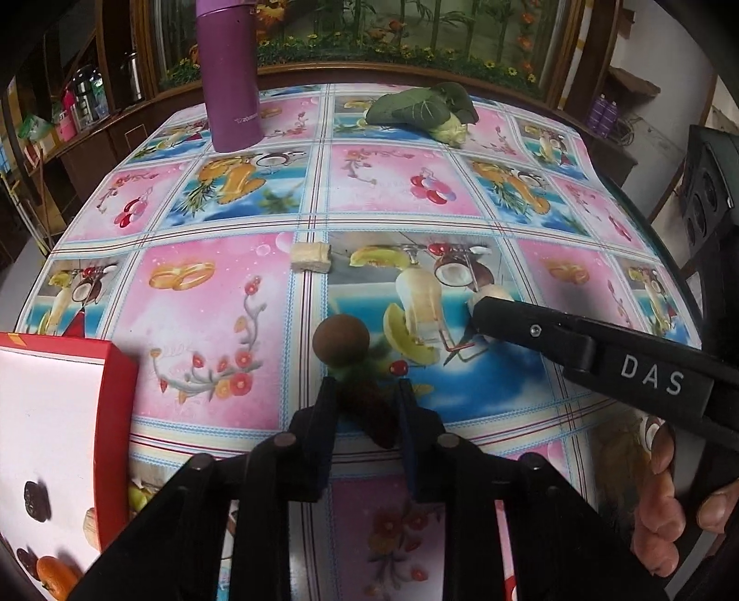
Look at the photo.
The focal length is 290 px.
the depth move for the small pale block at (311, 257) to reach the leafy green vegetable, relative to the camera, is farther
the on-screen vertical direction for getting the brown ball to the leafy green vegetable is up
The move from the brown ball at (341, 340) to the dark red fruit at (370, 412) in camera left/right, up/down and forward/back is 1 cm to the right, 3 cm down and 1 cm back.
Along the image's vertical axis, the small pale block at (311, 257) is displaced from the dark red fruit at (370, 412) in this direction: up.
